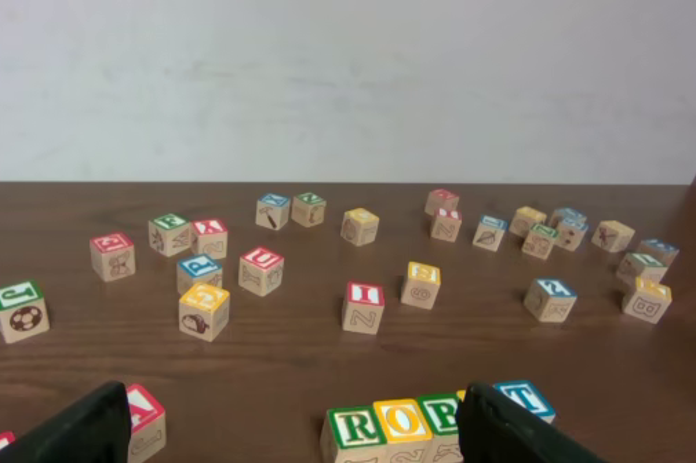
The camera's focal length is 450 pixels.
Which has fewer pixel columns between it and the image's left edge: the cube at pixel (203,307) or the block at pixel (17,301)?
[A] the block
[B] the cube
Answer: [A]
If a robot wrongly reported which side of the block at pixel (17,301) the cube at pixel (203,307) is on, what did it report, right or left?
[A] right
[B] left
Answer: [B]
